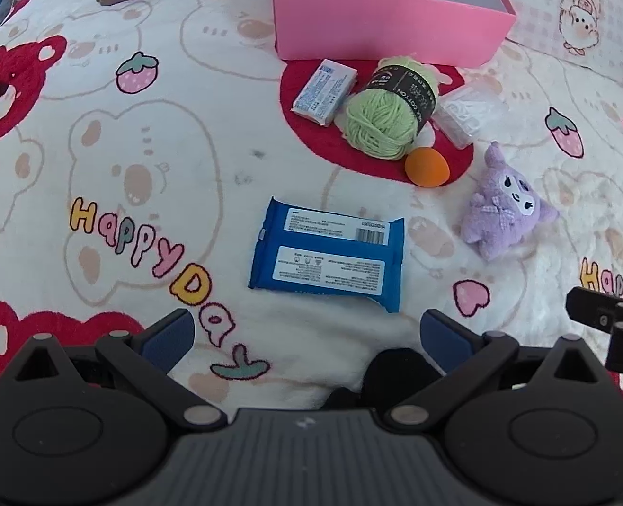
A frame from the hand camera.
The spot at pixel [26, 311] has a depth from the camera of 27 cm.
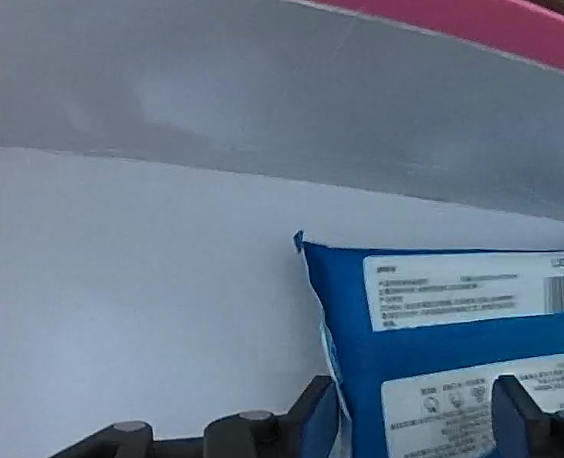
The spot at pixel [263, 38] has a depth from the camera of 10 cm.
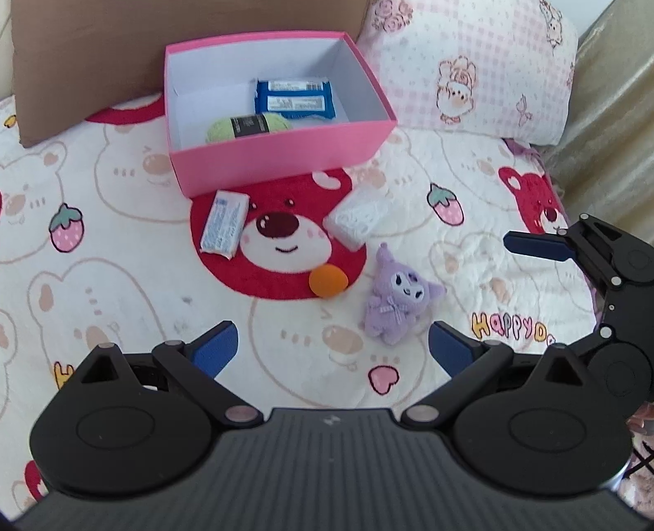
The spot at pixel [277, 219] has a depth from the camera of 39 cm.
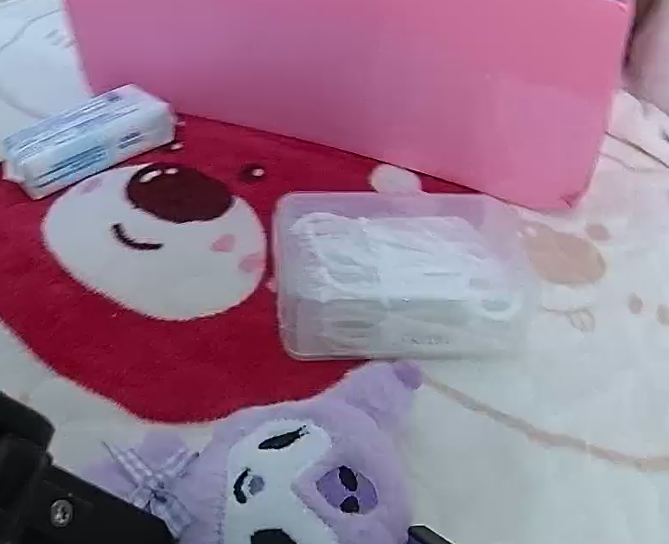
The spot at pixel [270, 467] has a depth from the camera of 13 cm.
